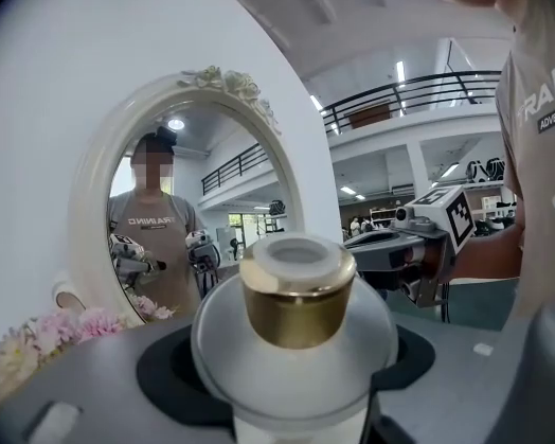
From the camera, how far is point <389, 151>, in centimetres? Around 227.5 cm.
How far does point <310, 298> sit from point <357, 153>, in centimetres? Close to 310.0 cm.
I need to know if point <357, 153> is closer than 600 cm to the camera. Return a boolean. True
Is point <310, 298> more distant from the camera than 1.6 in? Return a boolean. True
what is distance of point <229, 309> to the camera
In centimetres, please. 8.0 cm, roughly.
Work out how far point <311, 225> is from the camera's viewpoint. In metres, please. Its depth is about 0.535 m.
